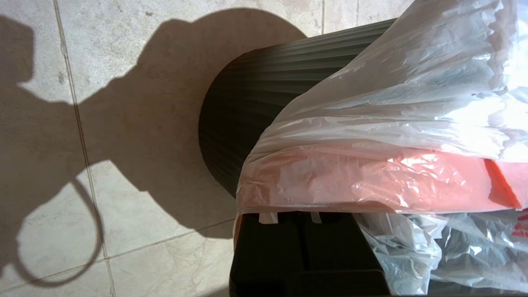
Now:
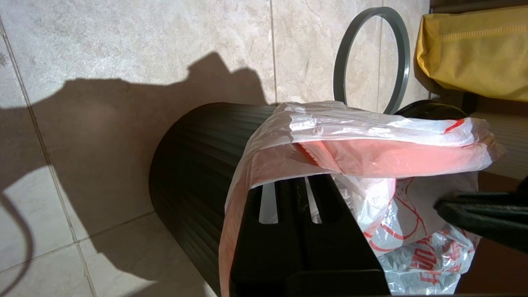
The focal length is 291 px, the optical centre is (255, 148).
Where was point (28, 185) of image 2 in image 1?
[68, 198]
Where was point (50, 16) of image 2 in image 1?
[107, 39]
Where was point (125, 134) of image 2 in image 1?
[165, 155]
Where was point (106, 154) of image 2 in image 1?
[145, 173]
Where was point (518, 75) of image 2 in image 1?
out of view
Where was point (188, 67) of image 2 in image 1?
hidden
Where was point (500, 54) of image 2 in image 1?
out of view
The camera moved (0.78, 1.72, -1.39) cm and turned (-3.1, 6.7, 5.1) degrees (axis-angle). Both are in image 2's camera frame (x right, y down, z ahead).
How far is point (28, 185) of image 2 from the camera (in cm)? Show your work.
In image 1: (68, 198)
Lens distortion: small
Corrected for the turn = (68, 198) rotated by (3.1, -6.7, -5.1) degrees = (23, 205)
Shift in y = 205 - 185 = 20 px
Pixels from centre = 205 - 148 = 57 px
Depth = (focal length × move down - pixels from centre × move ahead) / shift = (291 × 1.72 - 57 × (-1.39)) / 20 = (500.52 - (-79.23)) / 20 = 579.75 / 20 = 29.0 cm
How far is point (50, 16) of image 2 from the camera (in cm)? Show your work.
In image 1: (107, 39)
Lens distortion: small
Corrected for the turn = (107, 39) rotated by (3.1, -6.7, -5.1) degrees = (46, 28)
Shift in y = 28 - 16 = 12 px
Pixels from centre = 28 - 148 = -120 px
Depth = (focal length × move down - pixels from centre × move ahead) / shift = (291 × 1.72 - (-120) × (-1.39)) / 12 = (500.52 - 166.8) / 12 = 333.72 / 12 = 27.8 cm
